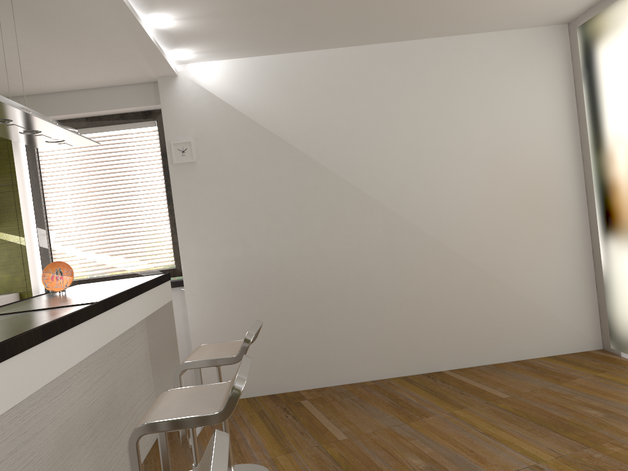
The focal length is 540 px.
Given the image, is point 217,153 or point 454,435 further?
point 217,153

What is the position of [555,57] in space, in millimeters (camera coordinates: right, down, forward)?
(2014, -1487, 4539)

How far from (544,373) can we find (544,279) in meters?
0.82

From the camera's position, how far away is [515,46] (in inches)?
178

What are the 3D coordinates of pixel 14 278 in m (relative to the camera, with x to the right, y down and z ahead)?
(-2.45, 0.35, 4.45)

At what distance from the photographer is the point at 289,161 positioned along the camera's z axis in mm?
4439

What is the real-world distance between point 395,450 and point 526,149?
2.73 meters

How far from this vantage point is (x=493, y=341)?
180 inches

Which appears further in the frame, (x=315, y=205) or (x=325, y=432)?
(x=315, y=205)

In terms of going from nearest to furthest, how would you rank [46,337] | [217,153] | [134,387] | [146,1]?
[46,337], [146,1], [134,387], [217,153]

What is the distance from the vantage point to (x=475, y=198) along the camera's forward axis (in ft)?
14.9

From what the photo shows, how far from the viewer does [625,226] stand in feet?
13.4

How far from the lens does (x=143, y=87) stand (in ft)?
14.7

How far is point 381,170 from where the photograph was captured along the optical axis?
448cm

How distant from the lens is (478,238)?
454cm

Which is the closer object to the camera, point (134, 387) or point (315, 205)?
point (134, 387)

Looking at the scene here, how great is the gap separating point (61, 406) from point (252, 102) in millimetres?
2796

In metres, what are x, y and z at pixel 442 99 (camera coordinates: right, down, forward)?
(1.06, -1.13, 4.49)

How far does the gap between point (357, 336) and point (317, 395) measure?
1.89 ft

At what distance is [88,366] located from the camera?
2.73m

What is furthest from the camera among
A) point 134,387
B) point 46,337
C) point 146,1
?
point 134,387

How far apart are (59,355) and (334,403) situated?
8.20 feet

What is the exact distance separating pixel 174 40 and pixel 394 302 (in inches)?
103
